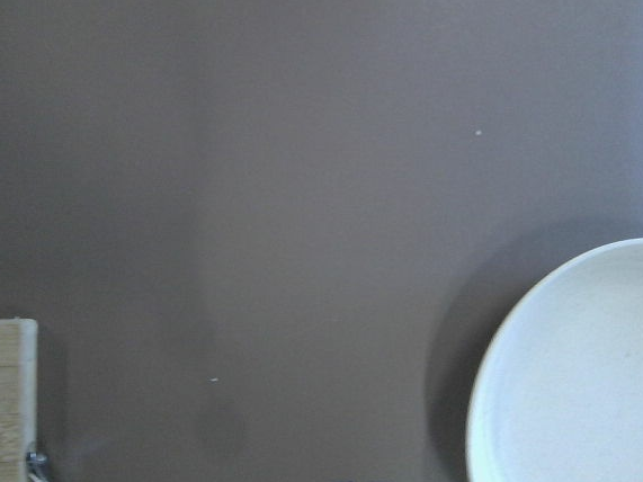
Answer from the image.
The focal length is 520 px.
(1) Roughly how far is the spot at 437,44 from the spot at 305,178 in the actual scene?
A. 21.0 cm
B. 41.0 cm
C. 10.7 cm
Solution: C
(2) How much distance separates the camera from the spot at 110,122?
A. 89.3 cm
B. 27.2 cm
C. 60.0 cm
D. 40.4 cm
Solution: B
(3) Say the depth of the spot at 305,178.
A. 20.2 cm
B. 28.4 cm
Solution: B
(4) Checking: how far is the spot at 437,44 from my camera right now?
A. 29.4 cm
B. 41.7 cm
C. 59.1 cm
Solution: A
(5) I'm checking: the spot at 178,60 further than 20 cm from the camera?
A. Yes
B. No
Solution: A
